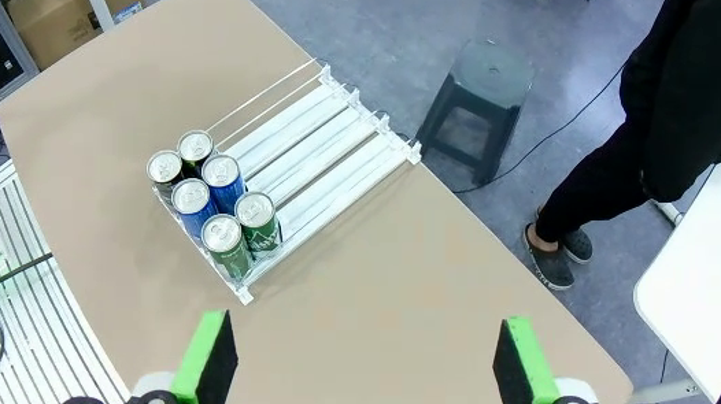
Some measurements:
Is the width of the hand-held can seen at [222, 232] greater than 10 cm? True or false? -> false
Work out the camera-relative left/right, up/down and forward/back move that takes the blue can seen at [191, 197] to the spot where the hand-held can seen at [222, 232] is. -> 5 cm to the right; 4 cm down; 2 cm back
